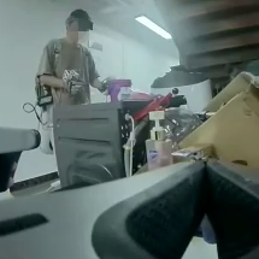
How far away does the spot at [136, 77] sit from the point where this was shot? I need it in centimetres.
334.2 centimetres.
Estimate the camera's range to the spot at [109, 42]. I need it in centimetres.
284.8 centimetres.
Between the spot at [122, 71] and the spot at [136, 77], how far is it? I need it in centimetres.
35.3 centimetres.
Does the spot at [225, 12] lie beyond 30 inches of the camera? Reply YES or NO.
YES.
